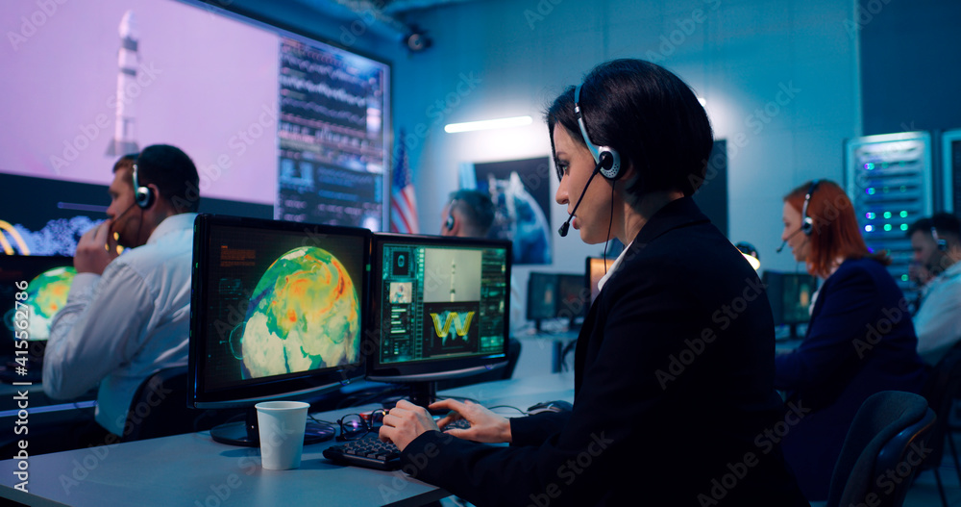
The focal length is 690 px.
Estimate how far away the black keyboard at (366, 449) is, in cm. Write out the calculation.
Edges: (322, 452), (401, 463)
Physical size ≈ 15.4 cm
Apparent size = sqrt((401 - 322)^2 + (463 - 452)^2) = 80 px
Depth = focal length * physical size / apparent size = 690 * 15.4 / 80 = 132.8 cm
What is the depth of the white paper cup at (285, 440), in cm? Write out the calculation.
Edges: (282, 401), (282, 470)
Physical size ≈ 12.9 cm
Apparent size = 470 - 401 = 69 px
Depth = focal length * physical size / apparent size = 690 * 12.9 / 69 = 129.0 cm
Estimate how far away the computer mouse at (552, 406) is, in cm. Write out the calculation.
Edges: (526, 410), (572, 405)
Physical size ≈ 12.5 cm
Apparent size = sqrt((572 - 526)^2 + (410 - 405)^2) = 46 px
Depth = focal length * physical size / apparent size = 690 * 12.5 / 46 = 187.5 cm
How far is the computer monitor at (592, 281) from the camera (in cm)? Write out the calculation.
Edges: (614, 259), (590, 305)
Physical size ≈ 23.1 cm
Apparent size = sqrt((614 - 590)^2 + (305 - 259)^2) = 52 px
Depth = focal length * physical size / apparent size = 690 * 23.1 / 52 = 306.5 cm
